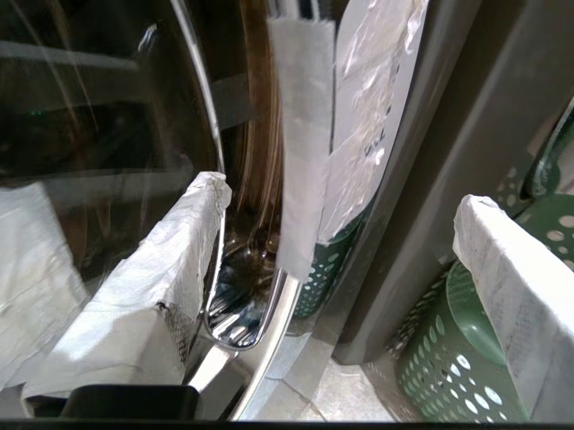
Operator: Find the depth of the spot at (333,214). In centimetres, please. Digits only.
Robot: 13.4
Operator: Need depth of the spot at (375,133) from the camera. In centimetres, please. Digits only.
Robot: 12.7
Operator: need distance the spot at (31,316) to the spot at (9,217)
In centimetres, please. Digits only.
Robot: 3.0
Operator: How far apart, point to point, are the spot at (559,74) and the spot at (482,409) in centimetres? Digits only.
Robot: 31.2
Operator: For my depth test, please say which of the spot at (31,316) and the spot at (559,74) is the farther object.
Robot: spot at (559,74)
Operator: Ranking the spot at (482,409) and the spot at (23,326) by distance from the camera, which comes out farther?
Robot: spot at (482,409)
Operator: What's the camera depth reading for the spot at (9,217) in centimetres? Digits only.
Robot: 8.1
